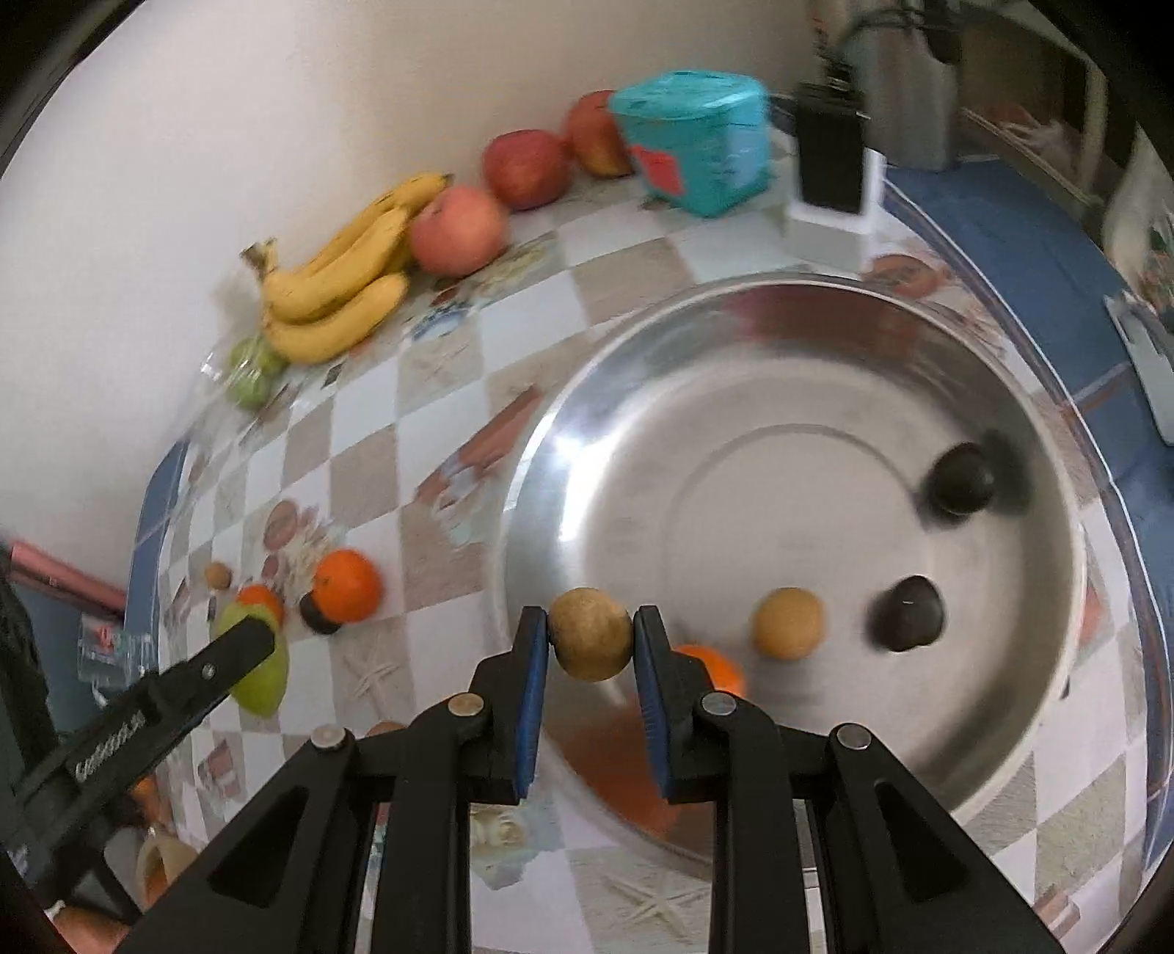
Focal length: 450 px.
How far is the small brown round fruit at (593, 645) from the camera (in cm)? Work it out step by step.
True size: about 2.5 cm
Edge pixels: (585, 587), (598, 681)
Size in the image = sqrt((598 - 585)^2 + (681 - 587)^2) = 95 px
Depth = focal length * true size / size in the image = 450 * 2.5 / 95 = 11.8 cm
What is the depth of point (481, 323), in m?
0.270
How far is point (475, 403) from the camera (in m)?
0.246
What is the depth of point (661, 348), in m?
0.188
